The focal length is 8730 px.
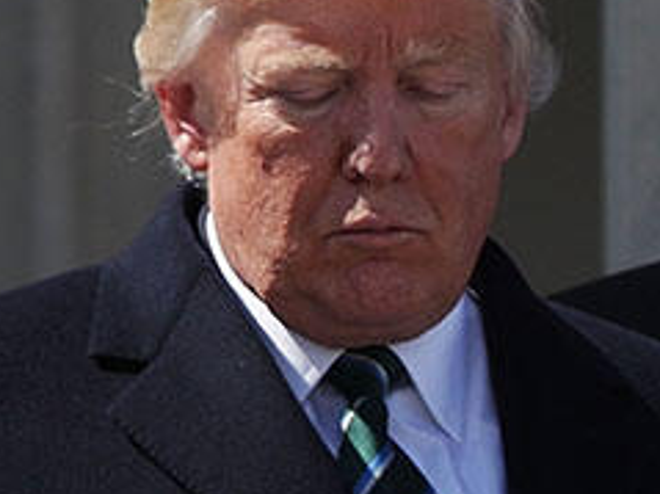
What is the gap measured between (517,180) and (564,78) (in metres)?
0.39

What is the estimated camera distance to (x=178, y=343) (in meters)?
9.36

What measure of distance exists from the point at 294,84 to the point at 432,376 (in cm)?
43

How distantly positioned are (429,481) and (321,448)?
0.17 metres

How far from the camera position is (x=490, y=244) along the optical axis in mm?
9893

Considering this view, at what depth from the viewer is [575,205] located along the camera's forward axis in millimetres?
20756

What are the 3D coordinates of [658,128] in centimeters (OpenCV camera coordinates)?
(53, -19, 1403)

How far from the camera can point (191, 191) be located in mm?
9799

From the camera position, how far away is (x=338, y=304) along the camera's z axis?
9274mm

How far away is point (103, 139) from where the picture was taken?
54.8 feet

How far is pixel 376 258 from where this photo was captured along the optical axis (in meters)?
9.20

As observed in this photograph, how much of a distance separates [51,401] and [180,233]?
13.6 inches

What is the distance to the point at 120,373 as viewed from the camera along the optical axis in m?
9.42

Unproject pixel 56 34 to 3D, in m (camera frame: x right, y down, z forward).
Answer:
(-0.52, -0.40, 16.59)

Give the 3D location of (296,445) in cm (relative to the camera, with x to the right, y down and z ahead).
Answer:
(-3, 21, 917)

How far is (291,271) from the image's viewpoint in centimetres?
928

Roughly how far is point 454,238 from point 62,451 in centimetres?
47

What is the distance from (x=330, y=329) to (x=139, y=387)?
0.21 m
